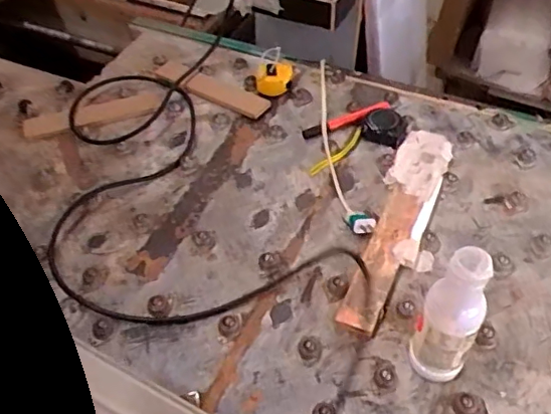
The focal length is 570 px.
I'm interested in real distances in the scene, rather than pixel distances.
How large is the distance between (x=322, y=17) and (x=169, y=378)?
805 mm

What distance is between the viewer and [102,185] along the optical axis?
0.86 metres

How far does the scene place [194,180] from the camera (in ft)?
2.86

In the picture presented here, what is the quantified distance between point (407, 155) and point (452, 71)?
1.14 metres

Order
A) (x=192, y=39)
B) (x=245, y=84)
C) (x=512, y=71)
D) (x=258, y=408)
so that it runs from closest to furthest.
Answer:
(x=258, y=408) → (x=245, y=84) → (x=192, y=39) → (x=512, y=71)

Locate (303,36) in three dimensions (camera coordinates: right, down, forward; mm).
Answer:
(59, -364, 1224)

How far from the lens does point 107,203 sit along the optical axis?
836 millimetres

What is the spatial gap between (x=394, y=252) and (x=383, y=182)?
0.441 feet

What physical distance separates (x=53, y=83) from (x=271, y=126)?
0.40 m

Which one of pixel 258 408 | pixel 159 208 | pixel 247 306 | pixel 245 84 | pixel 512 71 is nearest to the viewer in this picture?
pixel 258 408

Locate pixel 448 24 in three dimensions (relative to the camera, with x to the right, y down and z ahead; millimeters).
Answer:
(616, -649, 2038)

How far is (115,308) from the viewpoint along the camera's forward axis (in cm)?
71.6

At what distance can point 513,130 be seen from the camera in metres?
0.92

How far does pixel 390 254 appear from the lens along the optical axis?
0.75m

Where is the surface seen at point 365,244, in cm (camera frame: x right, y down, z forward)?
(12.1, 5.1, 76.8)

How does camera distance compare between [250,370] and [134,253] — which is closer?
[250,370]

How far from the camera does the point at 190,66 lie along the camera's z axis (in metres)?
1.04

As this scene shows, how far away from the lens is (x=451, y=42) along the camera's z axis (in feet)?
6.81

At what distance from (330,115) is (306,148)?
0.09 m

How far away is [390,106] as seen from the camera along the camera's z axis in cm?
95.7

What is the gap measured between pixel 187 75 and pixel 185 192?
263mm

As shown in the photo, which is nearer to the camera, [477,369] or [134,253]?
[477,369]

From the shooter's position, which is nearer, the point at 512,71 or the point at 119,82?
the point at 119,82
